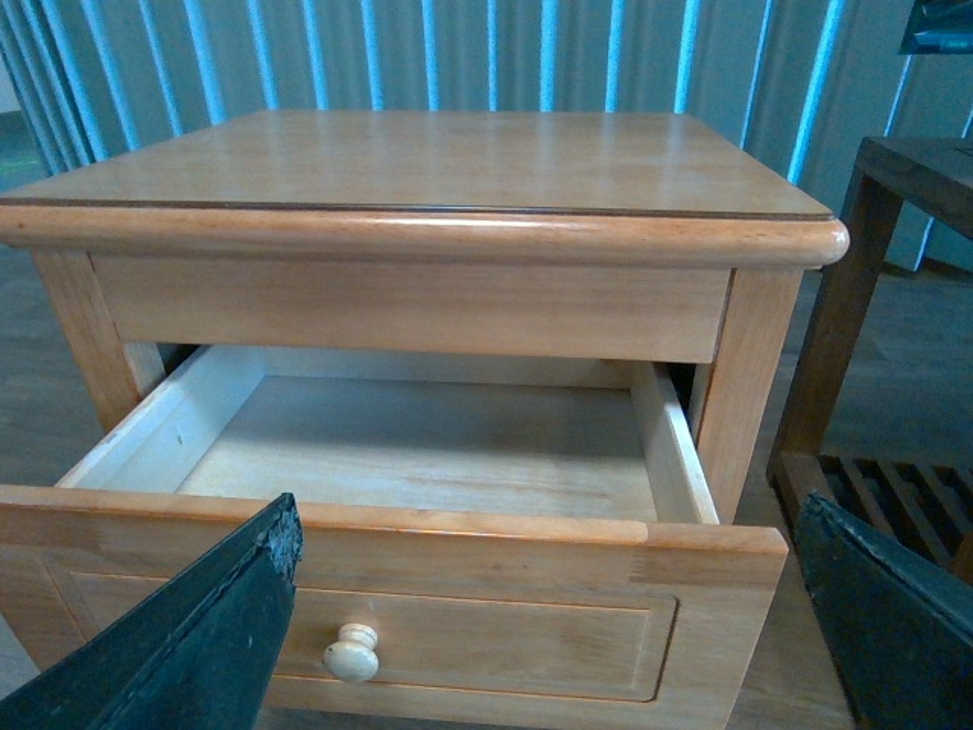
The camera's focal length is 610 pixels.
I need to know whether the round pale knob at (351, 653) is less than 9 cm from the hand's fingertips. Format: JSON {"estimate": false}
